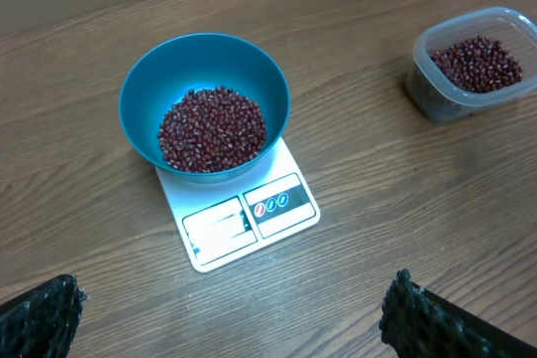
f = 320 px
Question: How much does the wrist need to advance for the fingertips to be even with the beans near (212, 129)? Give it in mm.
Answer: ~281 mm

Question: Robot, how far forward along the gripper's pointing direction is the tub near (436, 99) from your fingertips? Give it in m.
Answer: ~0.323 m

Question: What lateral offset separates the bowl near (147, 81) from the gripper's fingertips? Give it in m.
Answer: left 0.098 m

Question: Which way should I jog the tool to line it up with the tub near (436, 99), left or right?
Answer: right

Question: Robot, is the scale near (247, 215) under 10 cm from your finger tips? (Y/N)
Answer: N

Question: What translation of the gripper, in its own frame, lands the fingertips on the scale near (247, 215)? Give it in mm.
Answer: right 10 mm, then down 120 mm, then forward 232 mm

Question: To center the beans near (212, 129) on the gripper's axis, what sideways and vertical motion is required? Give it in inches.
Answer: left 1.2 in, then down 1.5 in

